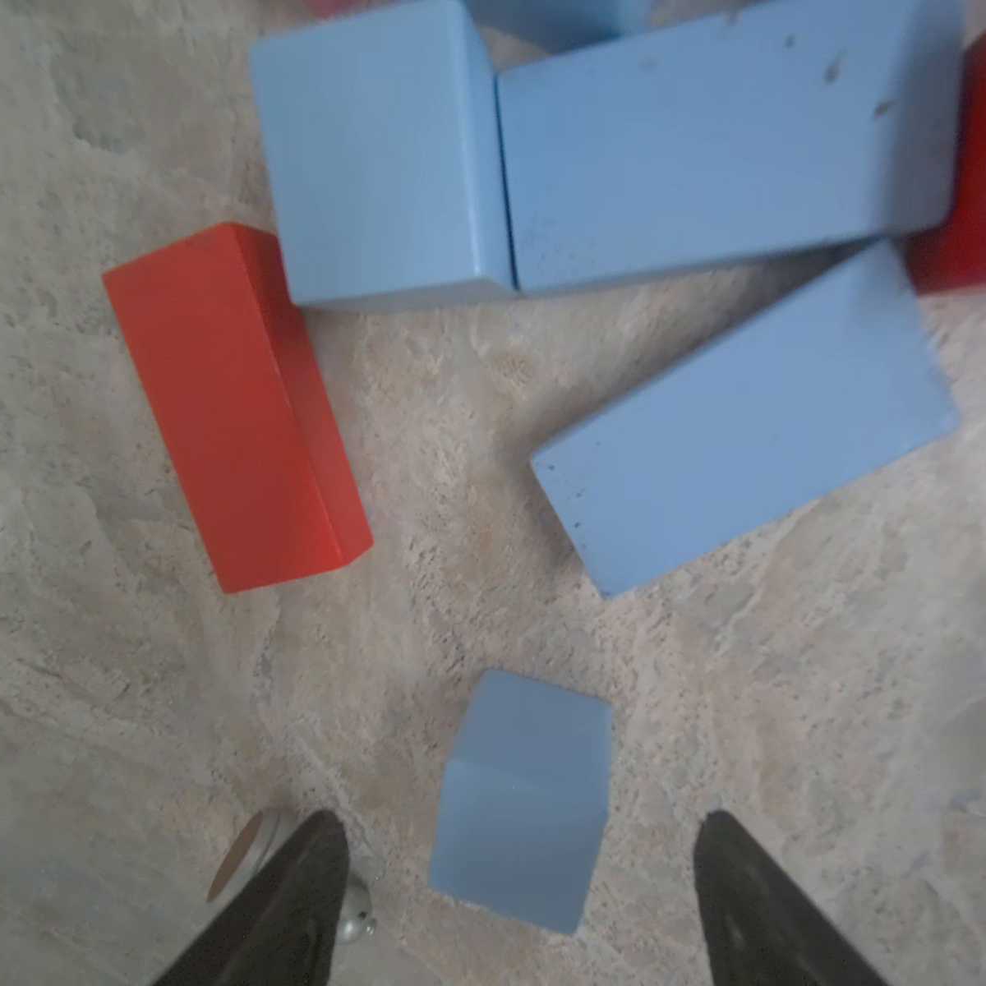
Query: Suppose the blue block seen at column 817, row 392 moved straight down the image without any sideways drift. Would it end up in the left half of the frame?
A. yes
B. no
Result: B
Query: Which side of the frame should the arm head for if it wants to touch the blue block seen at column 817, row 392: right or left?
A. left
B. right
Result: B
